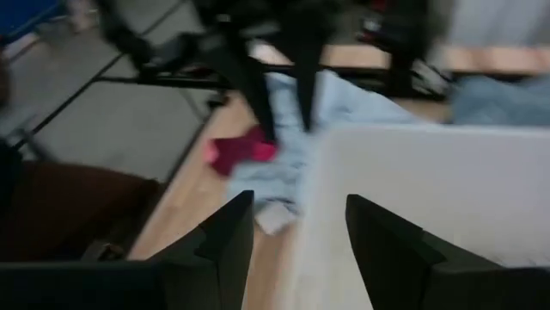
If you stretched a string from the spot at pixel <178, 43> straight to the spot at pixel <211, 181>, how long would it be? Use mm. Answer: 312 mm
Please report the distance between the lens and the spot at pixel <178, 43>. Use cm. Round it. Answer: 21 cm
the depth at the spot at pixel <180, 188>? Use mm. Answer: 490 mm
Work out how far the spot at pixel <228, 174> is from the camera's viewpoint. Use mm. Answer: 482 mm
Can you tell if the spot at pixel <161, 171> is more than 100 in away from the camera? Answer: no
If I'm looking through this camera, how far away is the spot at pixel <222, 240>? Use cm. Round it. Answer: 7 cm
